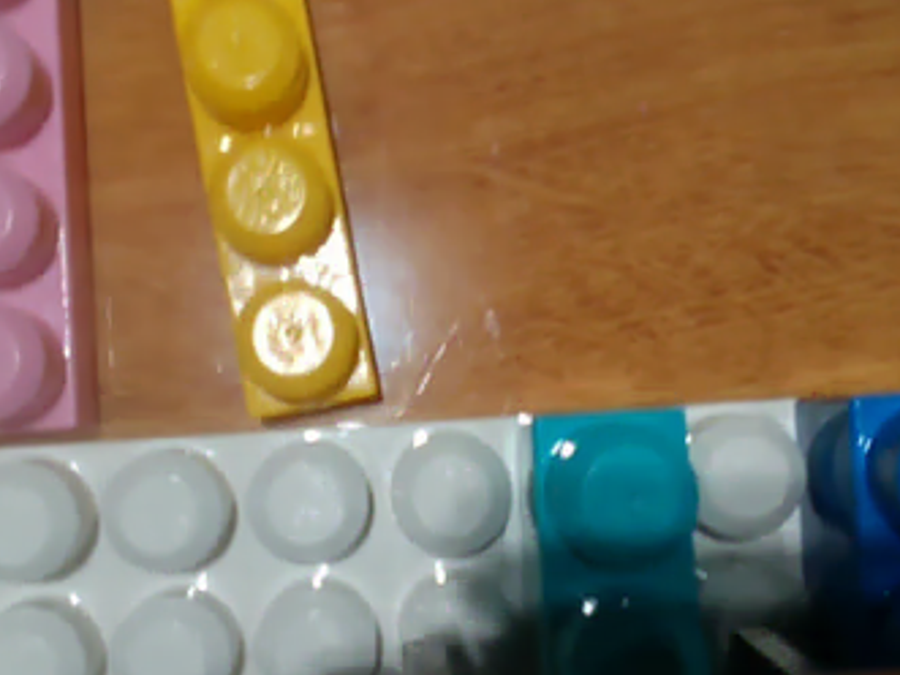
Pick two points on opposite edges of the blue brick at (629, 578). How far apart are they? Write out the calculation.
Actual size ≈ 3.0 cm
Edge pixels: (542, 585), (694, 574)
Apparent size = √((694 − 542)² + (585 − 574)²) = 152 px
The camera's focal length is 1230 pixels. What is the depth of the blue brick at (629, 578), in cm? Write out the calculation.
Depth = focal length × actual size ÷ apparent size = 1230 × 3.0 ÷ 152 = 24.3 cm
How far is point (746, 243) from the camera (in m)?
0.306
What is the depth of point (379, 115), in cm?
30.8
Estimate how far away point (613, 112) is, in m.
0.307
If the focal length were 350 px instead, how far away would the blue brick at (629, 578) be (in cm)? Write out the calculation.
Depth = focal length × actual size ÷ apparent size = 350 × 3.0 ÷ 152 = 6.9 cm
